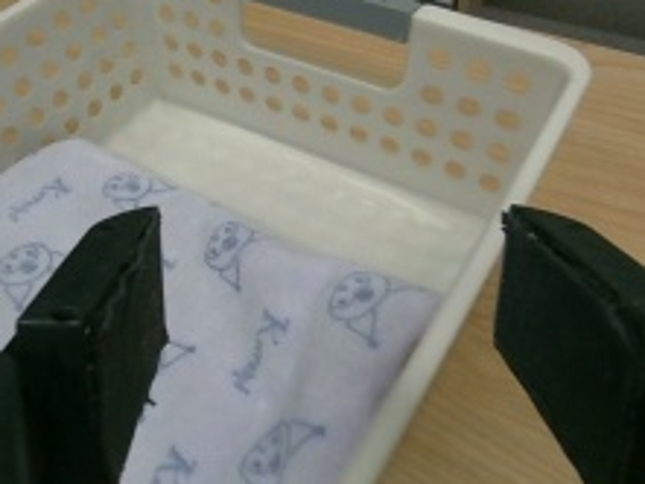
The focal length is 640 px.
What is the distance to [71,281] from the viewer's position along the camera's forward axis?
0.075m

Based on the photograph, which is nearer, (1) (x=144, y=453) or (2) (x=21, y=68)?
(1) (x=144, y=453)

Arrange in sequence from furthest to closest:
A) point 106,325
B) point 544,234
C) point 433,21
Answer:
point 433,21
point 544,234
point 106,325

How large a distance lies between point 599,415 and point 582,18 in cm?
152.8

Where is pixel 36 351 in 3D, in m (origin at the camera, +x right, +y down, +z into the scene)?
(-0.031, 0.012, 0.067)

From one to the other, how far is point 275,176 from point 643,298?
224mm

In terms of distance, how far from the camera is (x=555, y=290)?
0.283ft

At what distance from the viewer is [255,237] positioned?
0.219 m

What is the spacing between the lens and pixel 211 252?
222 millimetres

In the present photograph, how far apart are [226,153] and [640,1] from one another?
147.1 cm

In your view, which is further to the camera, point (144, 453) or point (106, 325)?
point (144, 453)

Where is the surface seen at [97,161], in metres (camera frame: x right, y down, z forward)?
(-0.094, -0.034, 0.259)

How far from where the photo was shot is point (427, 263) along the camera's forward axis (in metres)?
0.254

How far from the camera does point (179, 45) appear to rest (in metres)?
0.297

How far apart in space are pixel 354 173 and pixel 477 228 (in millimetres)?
59

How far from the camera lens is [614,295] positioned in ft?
0.251

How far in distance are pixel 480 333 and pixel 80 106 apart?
0.201 metres

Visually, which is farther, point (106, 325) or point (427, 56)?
point (427, 56)

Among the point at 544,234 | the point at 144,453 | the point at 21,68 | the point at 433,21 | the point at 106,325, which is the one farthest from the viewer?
the point at 21,68

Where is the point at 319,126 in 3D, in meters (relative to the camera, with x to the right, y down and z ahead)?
(-0.002, -0.052, 0.283)

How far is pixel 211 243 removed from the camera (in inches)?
8.84

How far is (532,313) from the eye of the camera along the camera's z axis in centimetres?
9.3

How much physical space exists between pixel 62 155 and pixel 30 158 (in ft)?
0.043
